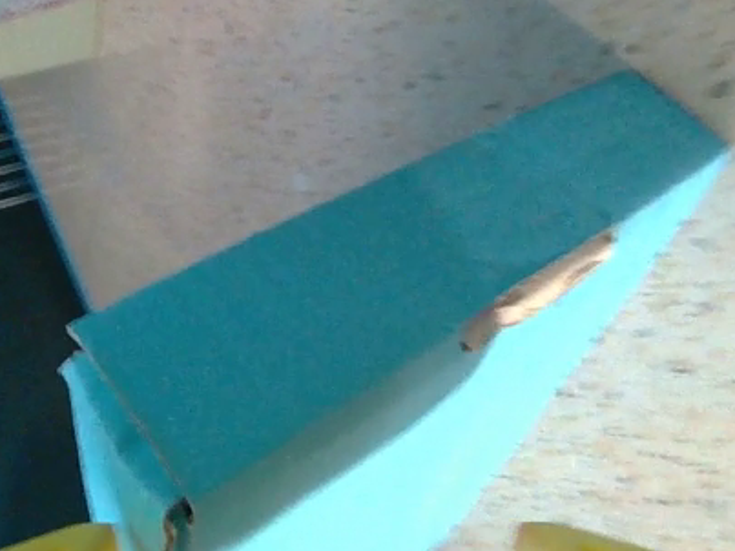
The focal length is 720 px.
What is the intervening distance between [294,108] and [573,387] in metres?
0.14

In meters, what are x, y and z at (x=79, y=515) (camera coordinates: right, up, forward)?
(-0.283, -0.236, 0.671)

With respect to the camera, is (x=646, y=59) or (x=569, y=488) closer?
(x=646, y=59)

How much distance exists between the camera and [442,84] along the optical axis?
0.679 feet

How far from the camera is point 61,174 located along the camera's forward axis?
0.60 m

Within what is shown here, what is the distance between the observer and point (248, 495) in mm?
87

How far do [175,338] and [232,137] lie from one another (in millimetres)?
243

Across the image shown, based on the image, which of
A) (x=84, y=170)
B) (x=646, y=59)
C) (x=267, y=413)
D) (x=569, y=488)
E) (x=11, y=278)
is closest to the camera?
(x=267, y=413)

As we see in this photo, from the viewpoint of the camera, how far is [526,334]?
5.13 inches

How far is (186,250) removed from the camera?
16.20 inches

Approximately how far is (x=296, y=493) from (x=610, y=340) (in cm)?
11.7

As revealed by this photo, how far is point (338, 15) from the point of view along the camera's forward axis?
0.23 metres

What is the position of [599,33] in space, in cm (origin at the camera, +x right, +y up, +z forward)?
(5.1, 5.3, 16.4)

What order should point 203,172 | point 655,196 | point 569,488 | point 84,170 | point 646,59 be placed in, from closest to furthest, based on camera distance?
point 655,196 < point 646,59 < point 569,488 < point 203,172 < point 84,170

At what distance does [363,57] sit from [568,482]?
14.6cm

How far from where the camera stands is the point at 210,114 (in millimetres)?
330

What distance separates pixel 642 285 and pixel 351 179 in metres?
0.12

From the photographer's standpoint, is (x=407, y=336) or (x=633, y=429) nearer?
(x=407, y=336)

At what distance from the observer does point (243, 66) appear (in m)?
0.29

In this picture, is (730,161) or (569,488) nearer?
(730,161)

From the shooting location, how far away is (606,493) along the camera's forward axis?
206mm

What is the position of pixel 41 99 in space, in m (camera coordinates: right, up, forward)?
(-0.270, 0.146, 0.572)

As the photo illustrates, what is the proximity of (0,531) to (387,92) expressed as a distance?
2.019ft
